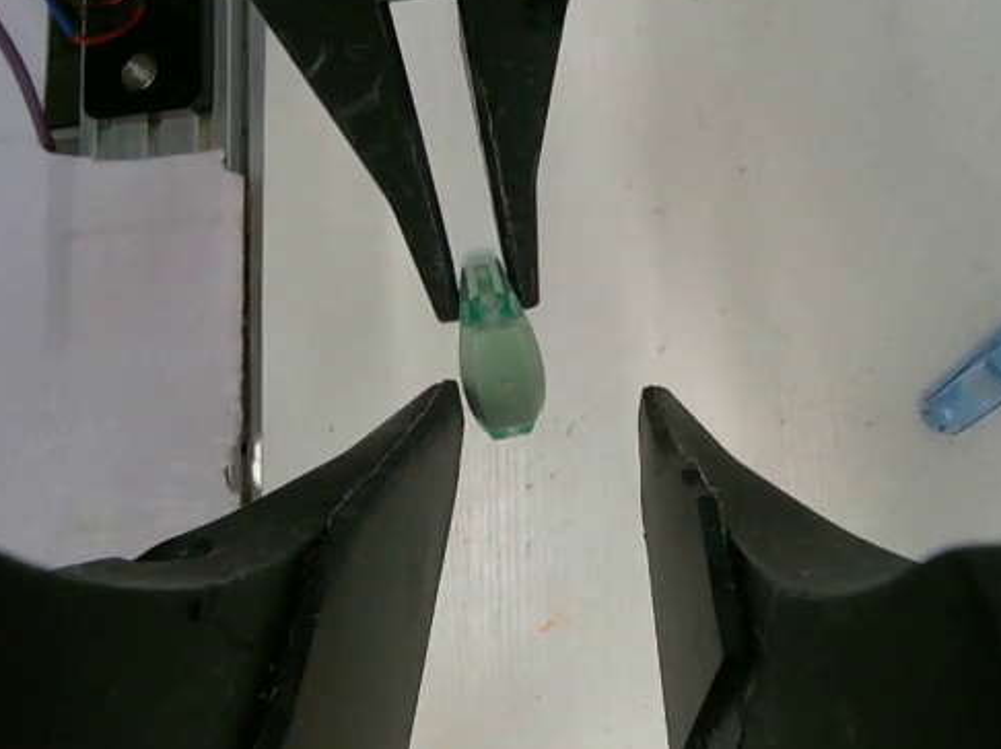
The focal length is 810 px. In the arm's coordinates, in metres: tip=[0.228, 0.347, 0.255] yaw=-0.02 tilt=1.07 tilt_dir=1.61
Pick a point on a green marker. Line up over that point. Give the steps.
Green marker: pixel (503, 373)
Where the gripper would land: (549, 401)
Error right in the image ≈ -0.007 m
Error up in the image ≈ 0.004 m
Image right, in the arm's axes = (cos(yaw), sin(yaw)) = (cos(-0.02), sin(-0.02)) = (1.000, -0.020)
Image up, in the arm's axes = (-sin(yaw), cos(yaw)) = (0.020, 1.000)
Move = error right × image right + error up × image up = -0.007 × (1.000, -0.020) + 0.004 × (0.020, 1.000) = (-0.007, 0.004) m
Target = tip + move = (0.228, 0.347) + (-0.007, 0.004) = (0.221, 0.351) m
Length of the move = √((-0.007)² + 0.004²) = 0.008 m
Lined up before moving (within 0.02 m)? 0.008 < 0.02, so yes
